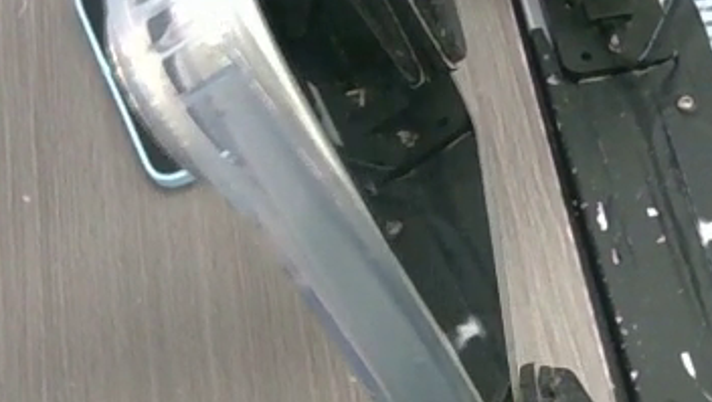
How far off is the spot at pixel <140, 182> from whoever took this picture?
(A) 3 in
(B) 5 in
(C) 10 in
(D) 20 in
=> D
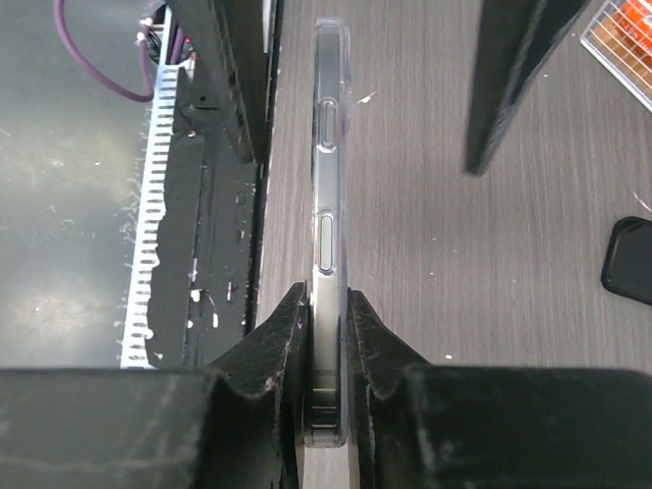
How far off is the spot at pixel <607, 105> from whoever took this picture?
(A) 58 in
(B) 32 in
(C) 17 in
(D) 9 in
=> C
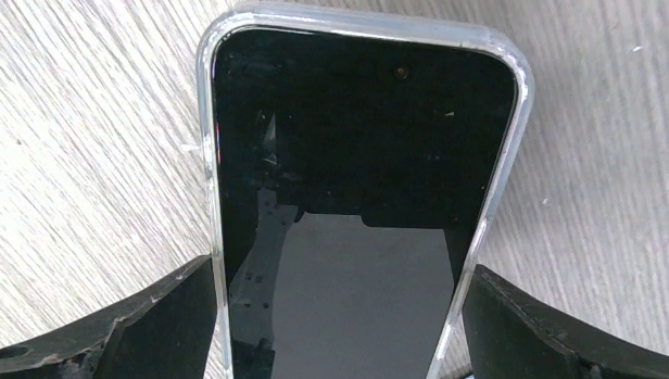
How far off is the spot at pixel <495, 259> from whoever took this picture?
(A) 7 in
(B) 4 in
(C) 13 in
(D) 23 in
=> A
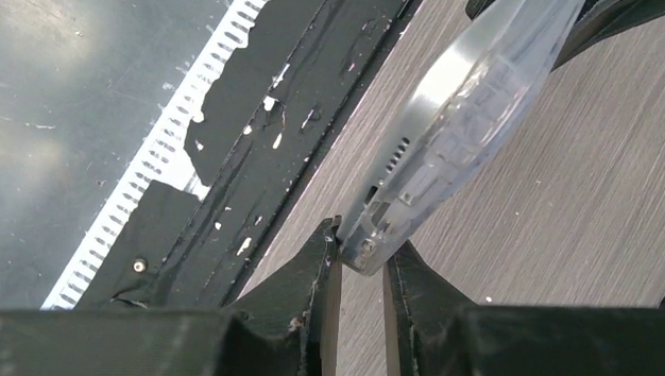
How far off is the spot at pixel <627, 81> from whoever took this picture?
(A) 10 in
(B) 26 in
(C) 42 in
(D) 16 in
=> D
